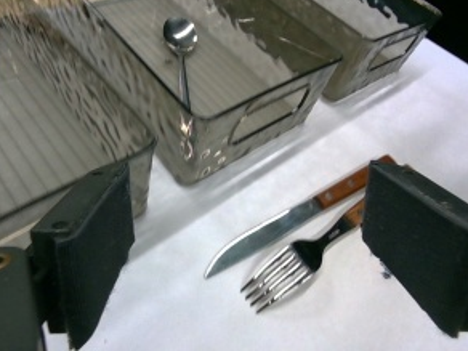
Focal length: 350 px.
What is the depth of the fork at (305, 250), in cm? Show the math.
True span ≈ 2.1 cm
Endpoints: (298, 241), (318, 268)
Span in pixels = √((318 − 298)² + (268 − 241)²) = 34 px
Distance = focal length × true span ÷ span in pixels = 350 × 2.1 ÷ 34 = 21.6 cm
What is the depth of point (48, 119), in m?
0.276
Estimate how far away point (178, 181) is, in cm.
26.8
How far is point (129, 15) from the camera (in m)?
0.389
